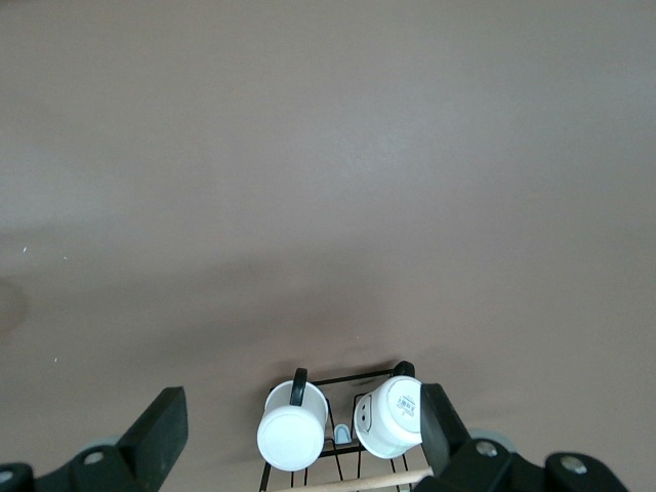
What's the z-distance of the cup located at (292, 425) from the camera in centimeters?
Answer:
around 51.2 cm
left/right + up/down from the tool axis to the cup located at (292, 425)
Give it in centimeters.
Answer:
left 3.5 cm / down 21.1 cm
